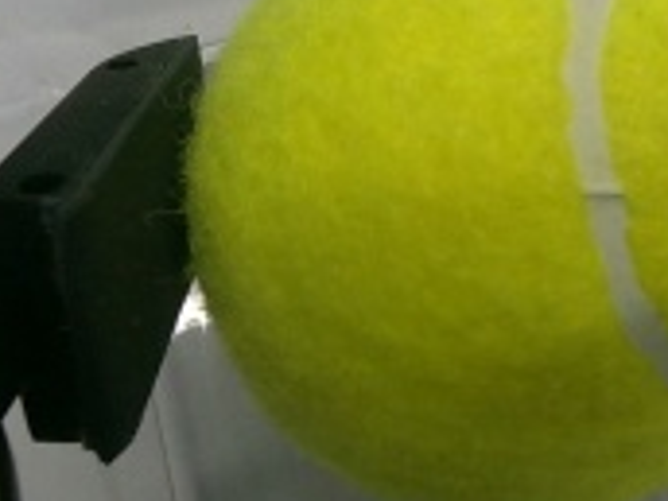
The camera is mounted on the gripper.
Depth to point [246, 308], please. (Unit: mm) 88
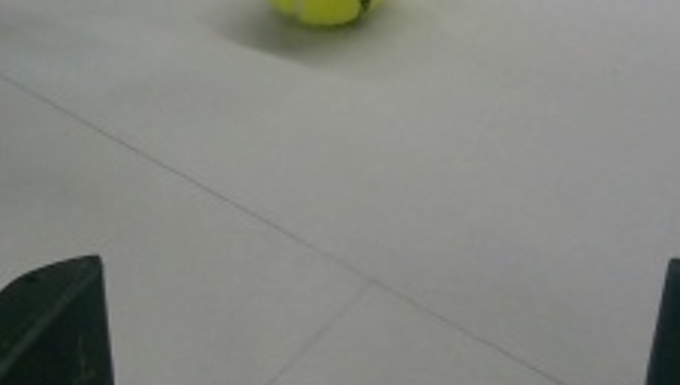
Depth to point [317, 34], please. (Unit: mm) 297
